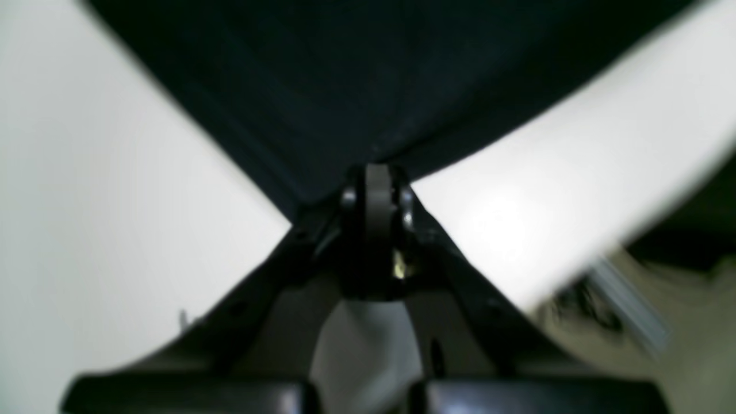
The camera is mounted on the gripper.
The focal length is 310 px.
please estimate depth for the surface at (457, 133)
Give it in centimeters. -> It's 16.1 cm away.
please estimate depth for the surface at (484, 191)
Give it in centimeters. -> It's 17.0 cm away.
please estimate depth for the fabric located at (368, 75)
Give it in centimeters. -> It's 16.5 cm away.
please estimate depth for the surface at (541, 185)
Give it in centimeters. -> It's 16.6 cm away.
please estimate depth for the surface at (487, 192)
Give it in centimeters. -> It's 17.0 cm away.
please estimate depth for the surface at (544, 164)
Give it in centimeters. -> It's 16.6 cm away.
